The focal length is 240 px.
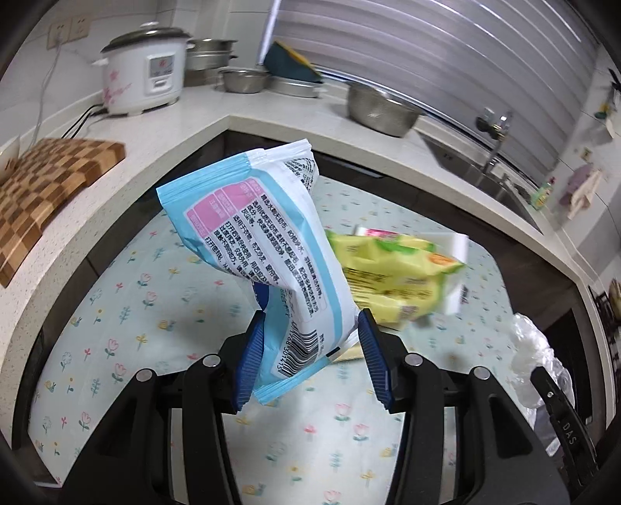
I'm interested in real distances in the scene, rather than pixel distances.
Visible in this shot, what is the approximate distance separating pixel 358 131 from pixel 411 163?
0.171m

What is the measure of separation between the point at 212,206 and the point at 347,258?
130 millimetres

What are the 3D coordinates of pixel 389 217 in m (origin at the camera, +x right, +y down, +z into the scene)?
(0.153, -0.068, 0.447)

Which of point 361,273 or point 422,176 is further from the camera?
point 422,176

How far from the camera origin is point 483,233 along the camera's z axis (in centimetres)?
57.0

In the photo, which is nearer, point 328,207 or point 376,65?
point 328,207

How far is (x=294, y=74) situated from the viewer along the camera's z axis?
651 mm

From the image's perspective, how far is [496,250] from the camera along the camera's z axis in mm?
600

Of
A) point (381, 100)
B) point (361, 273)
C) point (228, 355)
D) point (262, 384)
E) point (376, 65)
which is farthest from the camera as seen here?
point (376, 65)

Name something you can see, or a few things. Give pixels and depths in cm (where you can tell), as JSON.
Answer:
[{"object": "floral table cloth", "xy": [155, 311], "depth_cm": 22.4}, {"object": "checkered cutting board", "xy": [51, 183]}, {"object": "rice cooker", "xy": [144, 74]}]

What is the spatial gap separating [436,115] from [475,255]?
79.4 centimetres

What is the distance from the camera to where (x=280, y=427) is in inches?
7.03

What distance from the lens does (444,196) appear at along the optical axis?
0.519m

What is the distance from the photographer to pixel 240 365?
73 mm

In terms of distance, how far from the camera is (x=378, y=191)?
21.80 inches

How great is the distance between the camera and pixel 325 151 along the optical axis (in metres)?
0.504

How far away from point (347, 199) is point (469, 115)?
0.946 meters

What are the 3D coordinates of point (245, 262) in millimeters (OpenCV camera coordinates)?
(-24, 4, 84)
